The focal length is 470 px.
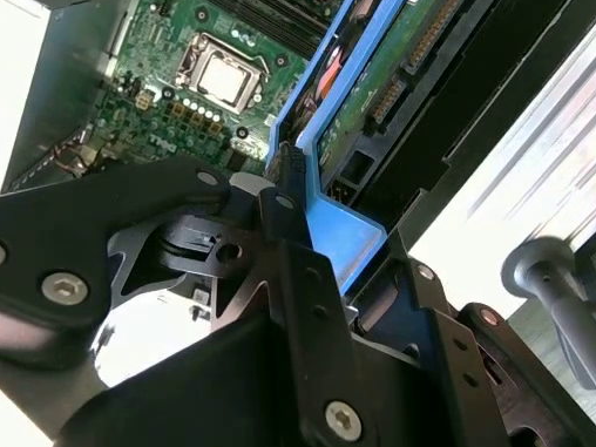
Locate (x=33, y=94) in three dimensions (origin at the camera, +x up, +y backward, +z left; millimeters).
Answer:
(80, -284, 163)

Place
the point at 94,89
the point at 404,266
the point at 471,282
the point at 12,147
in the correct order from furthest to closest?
the point at 471,282, the point at 94,89, the point at 12,147, the point at 404,266

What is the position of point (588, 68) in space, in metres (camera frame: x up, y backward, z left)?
(0.142, -0.422, -0.266)

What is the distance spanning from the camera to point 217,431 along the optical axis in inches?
2.47

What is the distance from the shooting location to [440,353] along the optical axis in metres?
0.091

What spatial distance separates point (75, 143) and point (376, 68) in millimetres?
351

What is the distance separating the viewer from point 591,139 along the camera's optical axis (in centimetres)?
45.7

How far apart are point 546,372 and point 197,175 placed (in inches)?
3.73

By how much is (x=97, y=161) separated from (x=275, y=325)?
15.30 inches

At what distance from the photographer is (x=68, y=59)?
317 millimetres

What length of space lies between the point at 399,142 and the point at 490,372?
7.0cm

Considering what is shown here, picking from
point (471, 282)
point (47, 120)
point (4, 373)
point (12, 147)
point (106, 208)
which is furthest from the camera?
point (471, 282)

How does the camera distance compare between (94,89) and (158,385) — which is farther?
(94,89)

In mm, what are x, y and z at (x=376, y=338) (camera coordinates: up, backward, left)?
(-31, -124, -21)

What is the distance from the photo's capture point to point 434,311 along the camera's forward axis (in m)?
0.105

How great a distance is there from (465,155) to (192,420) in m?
0.254

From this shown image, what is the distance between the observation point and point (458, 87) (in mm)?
134

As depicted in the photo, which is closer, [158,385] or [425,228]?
[158,385]

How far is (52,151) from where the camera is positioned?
380 millimetres

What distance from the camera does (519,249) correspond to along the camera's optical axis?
518 millimetres

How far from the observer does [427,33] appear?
5.11 inches

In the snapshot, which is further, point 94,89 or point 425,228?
point 94,89

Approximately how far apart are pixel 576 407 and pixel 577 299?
445 mm
